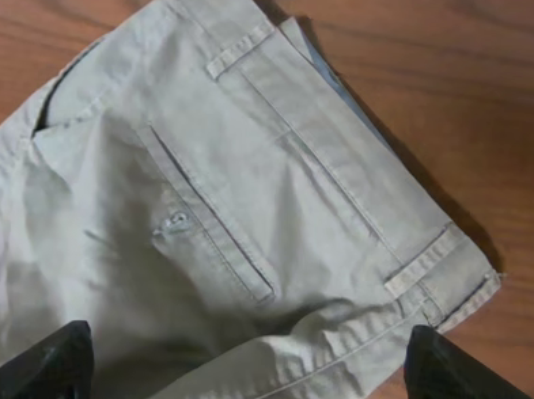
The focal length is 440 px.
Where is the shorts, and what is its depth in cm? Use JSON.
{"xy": [186, 206], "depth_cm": 26.8}
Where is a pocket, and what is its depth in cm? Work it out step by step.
Pixel: (243, 259)
Edges: (142, 129), (273, 297)
Apparent size = √((273 − 142)² + (297 − 129)²) = 213 px
Actual size ≈ 13.4 cm
Distance from the camera = focal length × actual size ÷ apparent size = 440 × 13.4 ÷ 213 = 27.7 cm
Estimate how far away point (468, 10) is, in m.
0.276
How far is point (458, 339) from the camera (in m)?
0.245
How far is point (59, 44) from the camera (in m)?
0.349
